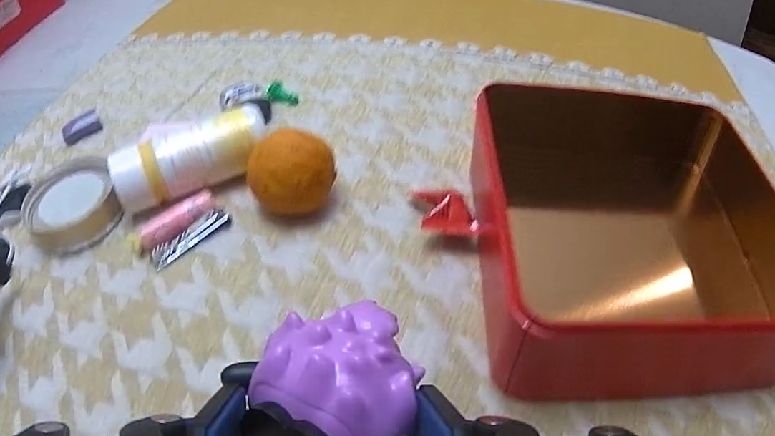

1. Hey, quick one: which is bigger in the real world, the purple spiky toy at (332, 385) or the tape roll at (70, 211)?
the tape roll
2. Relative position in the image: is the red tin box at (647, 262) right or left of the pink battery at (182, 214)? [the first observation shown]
right
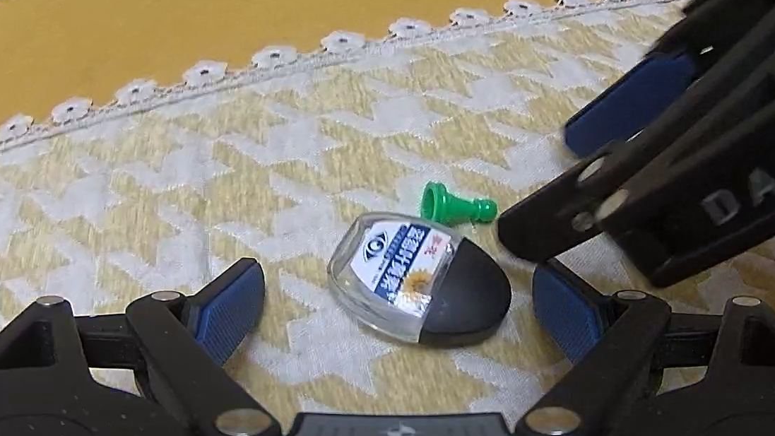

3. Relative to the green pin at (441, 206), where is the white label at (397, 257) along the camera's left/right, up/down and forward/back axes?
left: 14 mm, down: 12 mm and back: 22 mm
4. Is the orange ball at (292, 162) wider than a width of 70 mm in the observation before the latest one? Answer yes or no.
no
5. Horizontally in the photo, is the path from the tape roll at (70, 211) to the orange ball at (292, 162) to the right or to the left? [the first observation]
right
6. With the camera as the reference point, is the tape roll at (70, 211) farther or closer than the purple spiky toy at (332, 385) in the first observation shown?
farther
